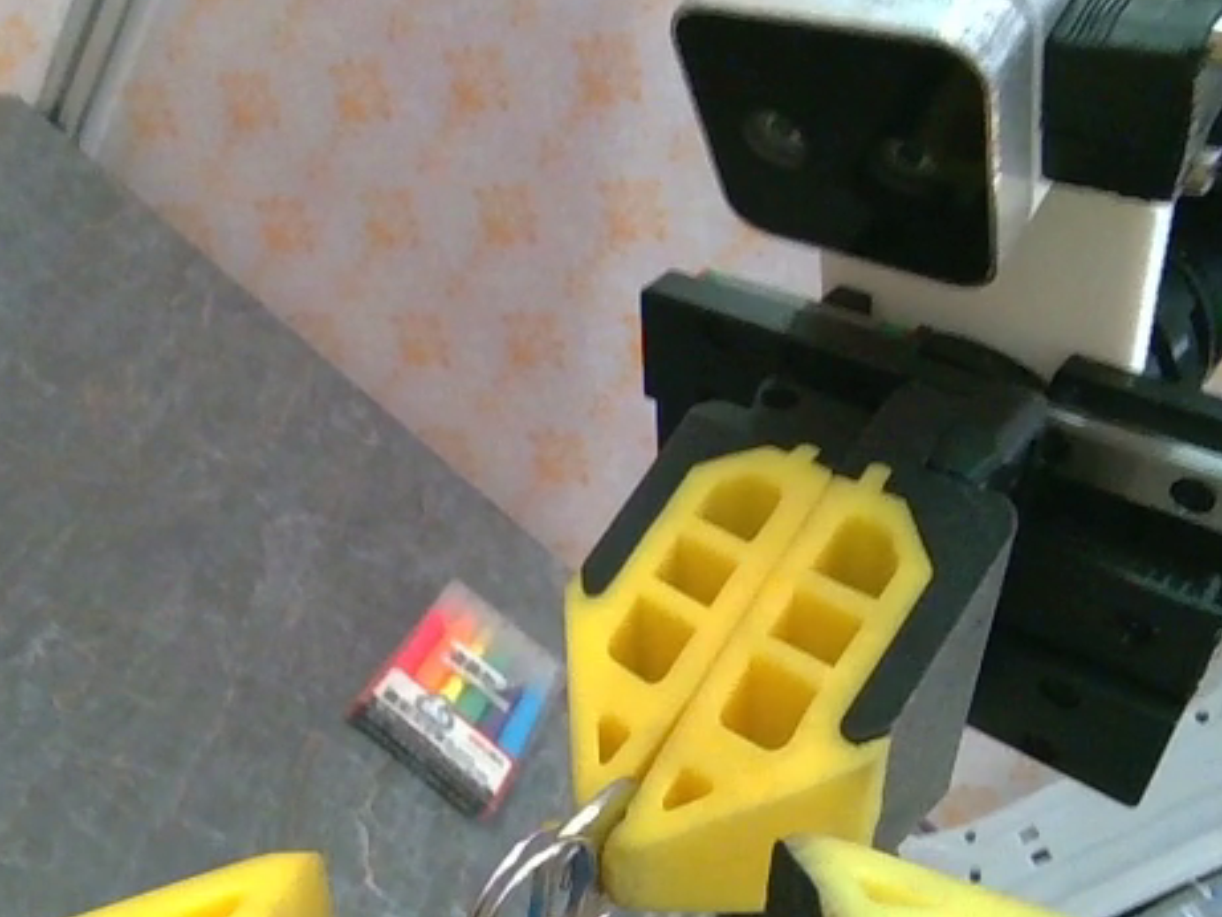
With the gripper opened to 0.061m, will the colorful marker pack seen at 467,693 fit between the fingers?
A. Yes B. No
B.
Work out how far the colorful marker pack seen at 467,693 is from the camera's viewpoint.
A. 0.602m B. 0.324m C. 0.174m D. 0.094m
A.
